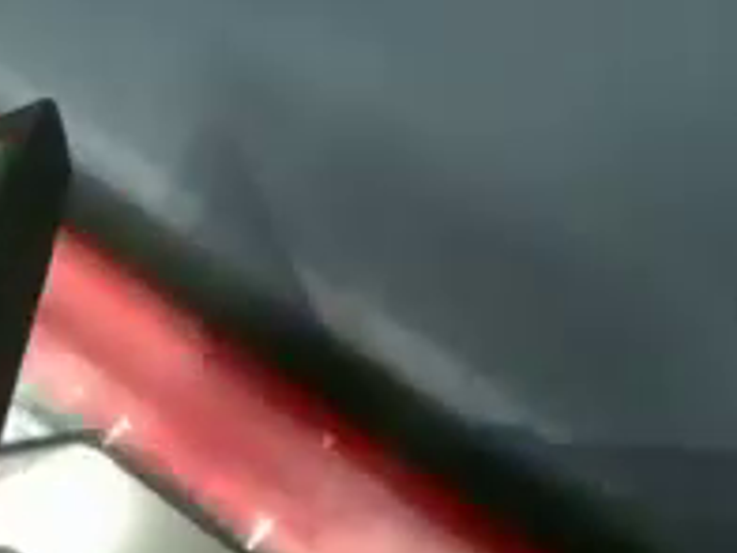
I'd like the distance from the camera to pixel <400, 355>.
1. 15 centimeters
2. 8 centimeters
1
In this picture, how far from the camera is pixel <471, 521>?
1. 14 centimeters
2. 30 centimeters
3. 21 centimeters
4. 10 centimeters
1
For this image, determine the depth of pixel <434, 159>.
1. 4 centimeters
2. 7 centimeters
3. 15 centimeters
3
